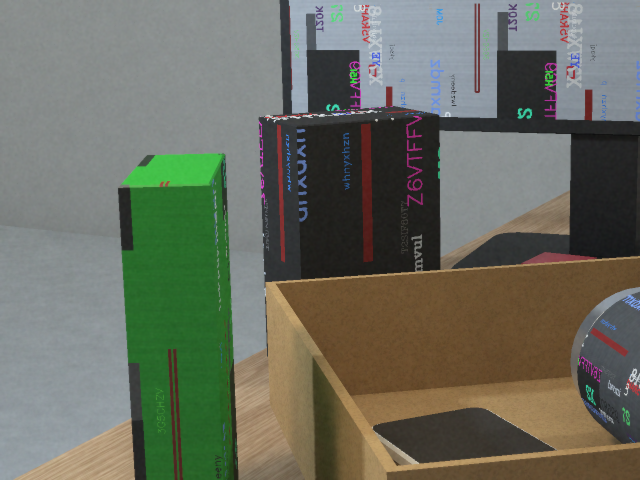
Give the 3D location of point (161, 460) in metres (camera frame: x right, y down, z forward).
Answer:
(-0.066, 0.092, 0.551)

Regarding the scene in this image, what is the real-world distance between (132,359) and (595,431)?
292mm

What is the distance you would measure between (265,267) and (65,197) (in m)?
3.887

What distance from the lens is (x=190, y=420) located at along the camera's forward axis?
0.547m

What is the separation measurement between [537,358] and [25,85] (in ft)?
13.324

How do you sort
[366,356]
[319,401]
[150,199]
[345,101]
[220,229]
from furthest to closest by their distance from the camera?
[345,101] > [366,356] > [319,401] > [220,229] > [150,199]

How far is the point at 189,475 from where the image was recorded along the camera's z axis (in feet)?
1.812

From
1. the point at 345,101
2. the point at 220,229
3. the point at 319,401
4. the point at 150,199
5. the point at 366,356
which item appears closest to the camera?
the point at 150,199

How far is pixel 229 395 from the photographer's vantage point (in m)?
0.599

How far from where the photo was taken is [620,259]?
80.1 cm

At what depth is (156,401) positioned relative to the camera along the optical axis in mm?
546

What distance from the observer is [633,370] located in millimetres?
626

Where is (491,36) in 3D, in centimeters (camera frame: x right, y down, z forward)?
(14.2, -16.8, 108.8)

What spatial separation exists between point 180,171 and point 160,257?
0.148 feet

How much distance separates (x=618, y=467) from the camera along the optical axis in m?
0.496

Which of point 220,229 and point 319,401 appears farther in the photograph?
point 319,401

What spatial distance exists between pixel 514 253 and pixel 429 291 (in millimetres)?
351

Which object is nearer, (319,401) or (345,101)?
(319,401)

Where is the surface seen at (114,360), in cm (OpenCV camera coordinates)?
(-49.1, 28.8, 314.2)

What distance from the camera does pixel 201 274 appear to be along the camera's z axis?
0.534 metres

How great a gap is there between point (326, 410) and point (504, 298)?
229mm

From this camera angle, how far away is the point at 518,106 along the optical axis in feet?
3.579

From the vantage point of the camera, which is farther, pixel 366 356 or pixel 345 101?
pixel 345 101
